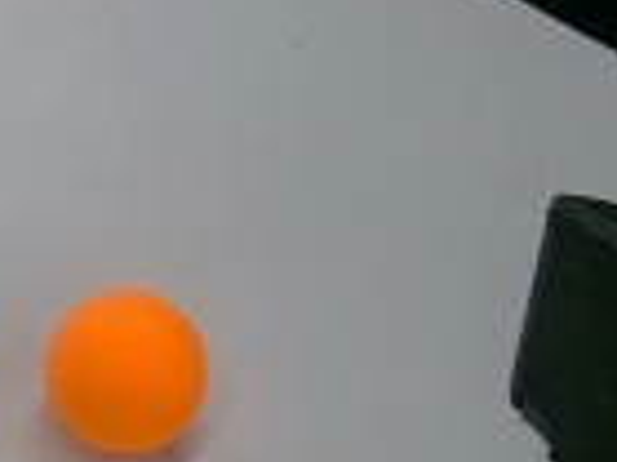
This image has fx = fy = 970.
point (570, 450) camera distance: 10.4 centimetres.
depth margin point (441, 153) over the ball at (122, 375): 15.7 centimetres.
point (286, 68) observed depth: 37.9 centimetres.
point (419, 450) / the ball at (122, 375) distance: 9.7 centimetres.
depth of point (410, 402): 28.5 centimetres.
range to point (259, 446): 25.7 centimetres.
